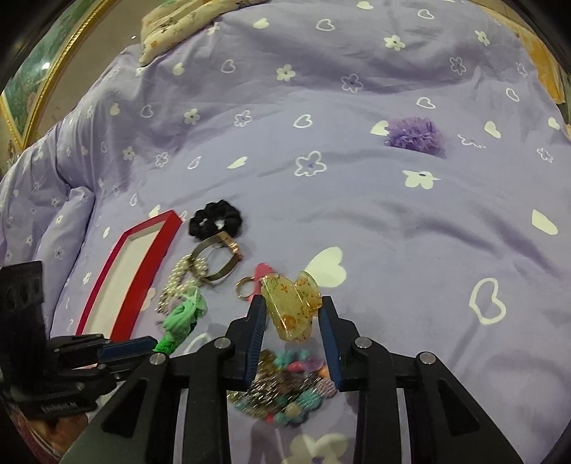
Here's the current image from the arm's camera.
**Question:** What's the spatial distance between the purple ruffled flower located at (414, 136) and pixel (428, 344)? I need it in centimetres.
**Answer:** around 23.2 centimetres

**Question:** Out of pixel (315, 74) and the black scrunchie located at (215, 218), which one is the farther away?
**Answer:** pixel (315, 74)

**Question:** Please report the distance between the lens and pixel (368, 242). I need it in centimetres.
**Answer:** around 18.2 centimetres

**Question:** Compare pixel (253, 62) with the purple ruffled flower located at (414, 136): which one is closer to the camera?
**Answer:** the purple ruffled flower located at (414, 136)

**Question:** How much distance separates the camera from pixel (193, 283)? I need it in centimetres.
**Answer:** around 22.6 centimetres

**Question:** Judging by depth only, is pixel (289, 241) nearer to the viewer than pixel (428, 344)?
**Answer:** no

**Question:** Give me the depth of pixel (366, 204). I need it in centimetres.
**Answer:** around 20.4 centimetres

